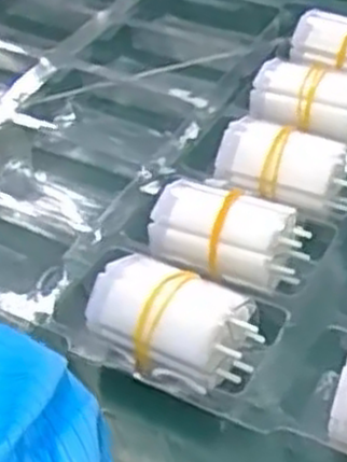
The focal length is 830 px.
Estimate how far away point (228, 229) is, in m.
0.340
